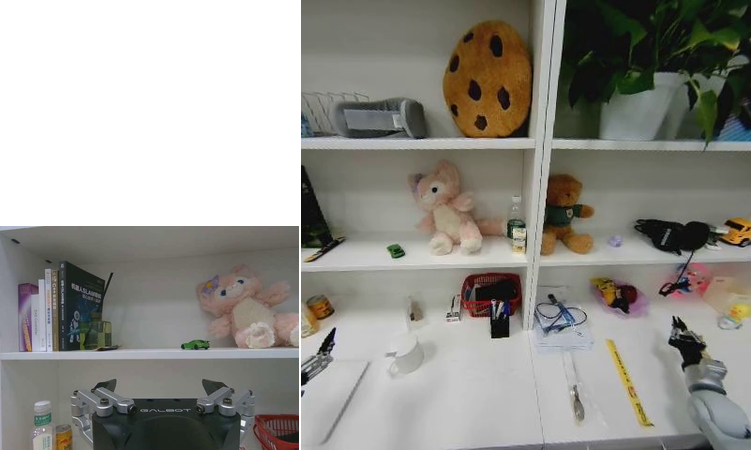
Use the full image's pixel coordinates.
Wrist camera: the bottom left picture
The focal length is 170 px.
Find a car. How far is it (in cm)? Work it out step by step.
Pixel: (196, 344)
Endpoints: (181, 344), (209, 344)
Size in the image = 209 - 181 = 28 px
Actual size ≈ 7.6 cm
Distance from the camera = focal length · actual size / size in the image = 170 · 7.6 / 28 = 46.1 cm
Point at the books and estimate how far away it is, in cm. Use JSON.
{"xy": [61, 307], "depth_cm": 51.1}
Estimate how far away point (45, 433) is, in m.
0.48
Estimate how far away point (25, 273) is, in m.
0.57
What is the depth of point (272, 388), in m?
0.60
